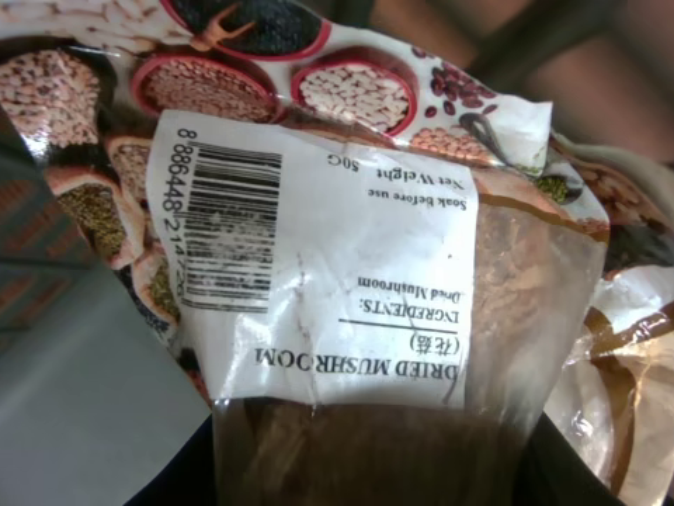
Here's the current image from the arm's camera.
The surface at (157, 416) sits 22 cm from the camera.
Measured in 3D, the distance from the surface at (40, 293) to the surface at (48, 359) is 4 cm.
The real-world distance between the surface at (113, 446) and the surface at (11, 440) is approximately 4 cm.
Of the surface at (7, 242) and the surface at (79, 378), the camera is closer to the surface at (7, 242).
